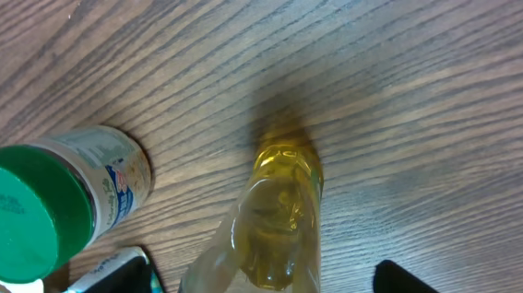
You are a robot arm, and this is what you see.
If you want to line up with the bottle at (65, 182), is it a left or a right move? left
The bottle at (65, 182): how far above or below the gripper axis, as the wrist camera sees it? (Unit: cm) 0.4 up
